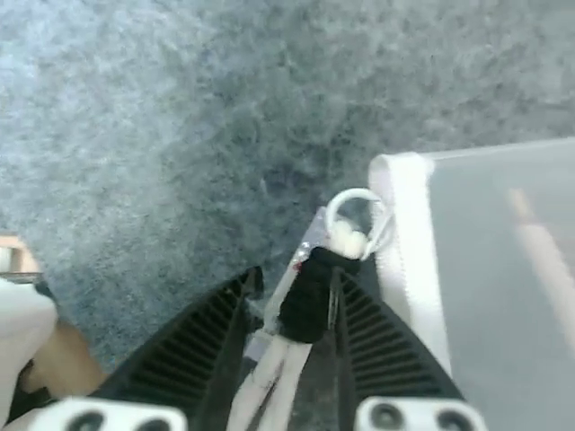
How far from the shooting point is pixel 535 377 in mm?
154

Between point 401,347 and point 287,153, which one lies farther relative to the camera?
point 287,153

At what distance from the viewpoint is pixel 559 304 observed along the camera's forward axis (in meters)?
0.155

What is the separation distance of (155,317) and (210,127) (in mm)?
79

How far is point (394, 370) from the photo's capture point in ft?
0.290

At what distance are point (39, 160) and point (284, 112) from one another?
0.336 feet

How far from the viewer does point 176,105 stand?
0.548 ft

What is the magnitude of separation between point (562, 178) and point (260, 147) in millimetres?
120

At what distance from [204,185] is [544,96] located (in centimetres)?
14.1

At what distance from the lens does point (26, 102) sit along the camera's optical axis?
0.170 meters

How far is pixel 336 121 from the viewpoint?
164 millimetres

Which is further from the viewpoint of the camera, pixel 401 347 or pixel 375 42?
pixel 375 42

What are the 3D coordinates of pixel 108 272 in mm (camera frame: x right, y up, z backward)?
(-75, -23, -162)

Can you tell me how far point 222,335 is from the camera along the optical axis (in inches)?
4.00

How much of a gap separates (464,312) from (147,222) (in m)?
0.129

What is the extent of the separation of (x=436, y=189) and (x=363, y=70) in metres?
0.056

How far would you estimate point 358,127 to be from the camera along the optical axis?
164 millimetres

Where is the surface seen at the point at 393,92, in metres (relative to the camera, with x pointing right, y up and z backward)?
(0.040, 0.050, -0.164)

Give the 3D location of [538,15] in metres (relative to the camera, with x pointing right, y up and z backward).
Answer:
(0.099, 0.082, -0.165)

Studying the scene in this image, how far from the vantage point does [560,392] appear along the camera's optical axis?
15.3 centimetres
